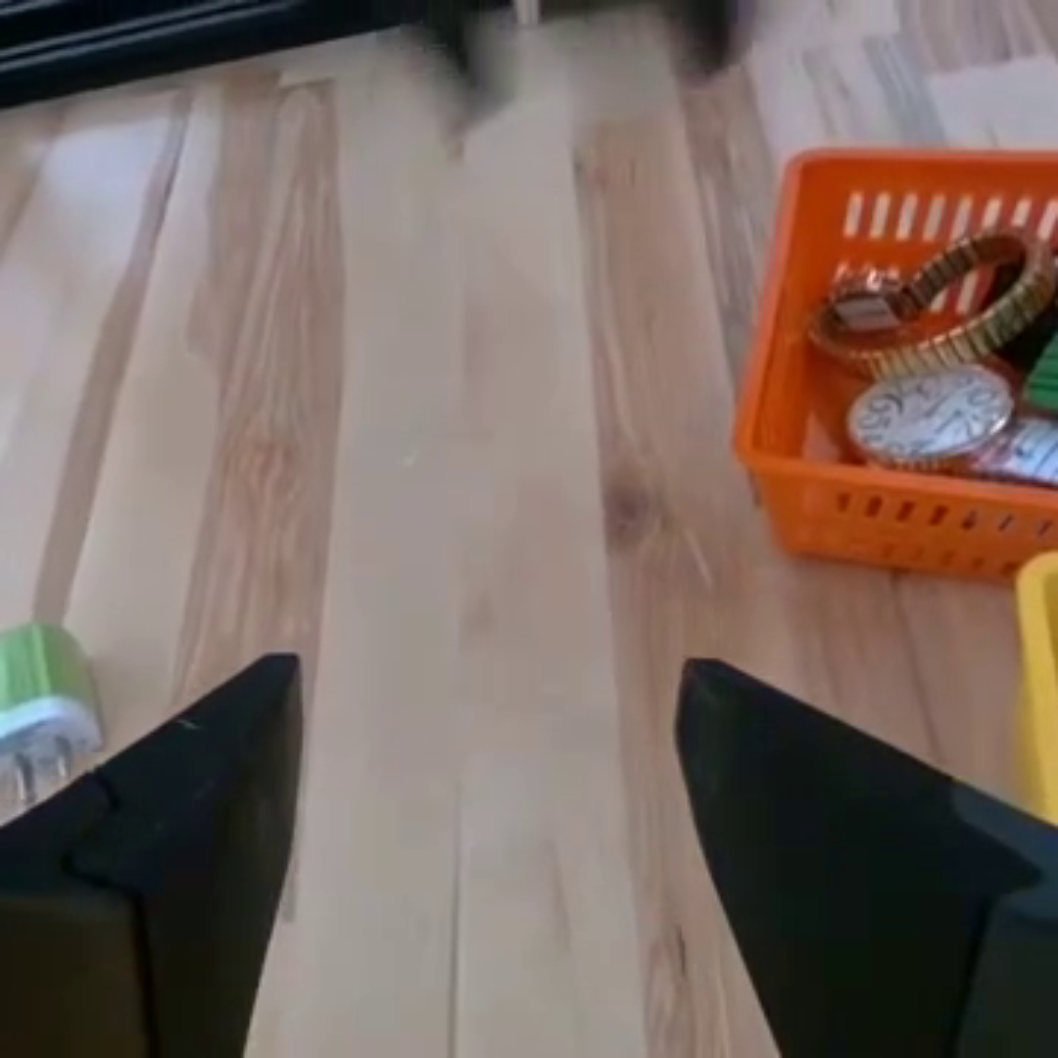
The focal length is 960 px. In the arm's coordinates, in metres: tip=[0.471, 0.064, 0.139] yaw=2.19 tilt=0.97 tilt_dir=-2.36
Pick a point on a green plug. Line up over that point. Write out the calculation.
Green plug: at (27, 697)
Going straight down, the gripper lands at: (589, 947)
Gap right in the picture ≈ -0.147 m
Gap up in the picture ≈ 0.066 m
Picture right, in the arm's axes = (cos(yaw), sin(yaw)) = (cos(2.19), sin(2.19)) = (-0.580, 0.814)
Picture up, in the arm's axes = (-sin(yaw), cos(yaw)) = (-0.814, -0.580)
Move = gap right × picture right + gap up × picture up = -0.147 × (-0.580, 0.814) + 0.066 × (-0.814, -0.580) = (0.032, -0.158) m
Goal = tip + move = (0.471, 0.064) + (0.032, -0.158) = (0.503, -0.094) m
Distance to move = √(0.032² + (-0.158)²) = 0.161 m
Lined up before the move (within 0.02 m)? 0.161 ≥ 0.02, so no
